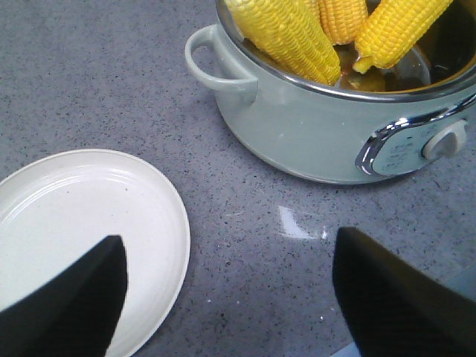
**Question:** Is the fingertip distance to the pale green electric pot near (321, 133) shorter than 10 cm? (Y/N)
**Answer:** N.

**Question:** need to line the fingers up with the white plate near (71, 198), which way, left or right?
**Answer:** Left.

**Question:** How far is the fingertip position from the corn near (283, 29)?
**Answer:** About 7.3 in.

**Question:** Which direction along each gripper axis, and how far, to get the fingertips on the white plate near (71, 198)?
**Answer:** 5.6 in left / 3.3 in down / 8.1 in forward.

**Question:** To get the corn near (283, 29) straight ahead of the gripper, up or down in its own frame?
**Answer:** Up.

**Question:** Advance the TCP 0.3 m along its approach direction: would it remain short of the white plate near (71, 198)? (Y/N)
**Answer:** N.

